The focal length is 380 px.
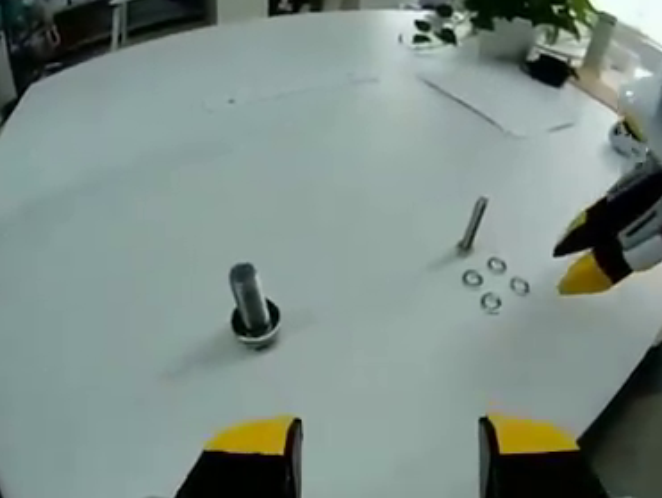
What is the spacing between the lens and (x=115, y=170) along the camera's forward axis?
0.419 metres

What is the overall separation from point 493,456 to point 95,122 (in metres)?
0.676

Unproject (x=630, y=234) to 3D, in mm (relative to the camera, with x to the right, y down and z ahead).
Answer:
(203, -11, 198)

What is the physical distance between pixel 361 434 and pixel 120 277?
0.244 m

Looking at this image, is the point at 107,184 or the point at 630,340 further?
the point at 107,184

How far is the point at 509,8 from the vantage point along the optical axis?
671mm

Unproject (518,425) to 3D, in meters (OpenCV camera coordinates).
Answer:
(0.051, 0.050, 0.089)

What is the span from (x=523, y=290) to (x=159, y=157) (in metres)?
0.437

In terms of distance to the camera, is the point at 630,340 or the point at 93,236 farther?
the point at 93,236

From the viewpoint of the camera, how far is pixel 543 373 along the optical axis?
24.5cm

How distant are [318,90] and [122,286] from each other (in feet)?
1.406

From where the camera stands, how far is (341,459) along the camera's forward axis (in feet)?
0.689

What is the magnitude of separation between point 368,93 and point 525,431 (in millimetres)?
568

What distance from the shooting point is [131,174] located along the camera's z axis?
16.22 inches

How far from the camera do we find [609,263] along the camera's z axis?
212 mm

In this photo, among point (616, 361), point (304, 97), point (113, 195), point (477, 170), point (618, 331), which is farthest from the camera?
point (304, 97)

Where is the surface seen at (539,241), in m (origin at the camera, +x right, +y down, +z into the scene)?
(0.212, -0.008, 0.345)

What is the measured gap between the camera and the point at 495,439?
8.5cm

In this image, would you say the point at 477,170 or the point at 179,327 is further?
the point at 477,170

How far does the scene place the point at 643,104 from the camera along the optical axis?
0.158 metres

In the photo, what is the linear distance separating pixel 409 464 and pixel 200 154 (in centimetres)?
39.9

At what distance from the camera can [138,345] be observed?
0.261 meters

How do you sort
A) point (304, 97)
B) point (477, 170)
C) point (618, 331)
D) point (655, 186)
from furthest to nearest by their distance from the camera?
1. point (304, 97)
2. point (477, 170)
3. point (618, 331)
4. point (655, 186)
